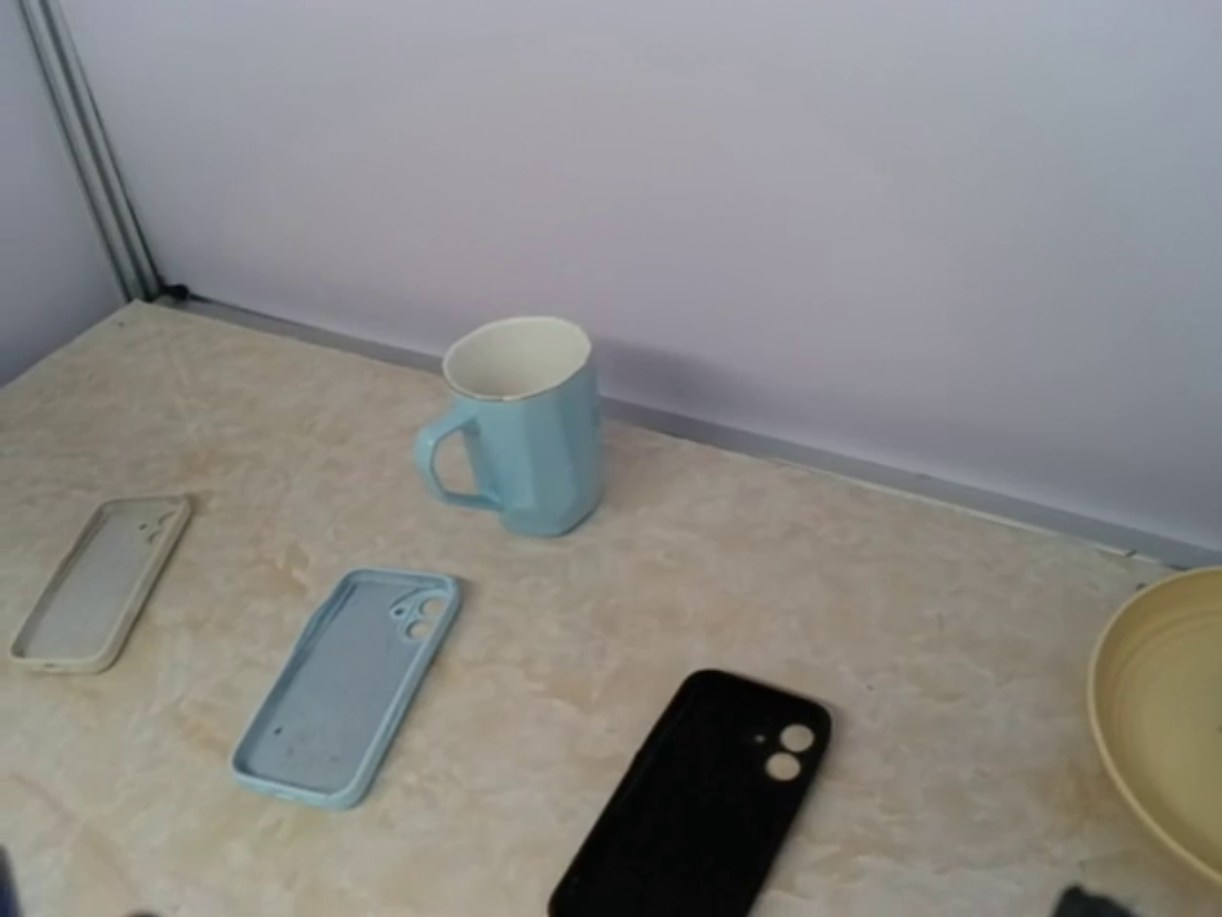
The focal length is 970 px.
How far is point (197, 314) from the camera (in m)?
0.869
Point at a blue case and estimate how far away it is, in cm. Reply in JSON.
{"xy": [319, 734], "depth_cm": 47.3}
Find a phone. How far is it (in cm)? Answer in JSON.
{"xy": [690, 831], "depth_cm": 41.0}
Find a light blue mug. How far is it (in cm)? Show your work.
Pixel: (520, 373)
Endpoints: (507, 319), (507, 528)
Apparent span = 528 − 319 = 209 px
Real span ≈ 12.1 cm
Distance from the camera = focal length × real span ÷ apparent span = 970 × 12.1 ÷ 209 = 56.2 cm
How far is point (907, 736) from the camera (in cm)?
43.9
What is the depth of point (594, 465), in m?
0.554
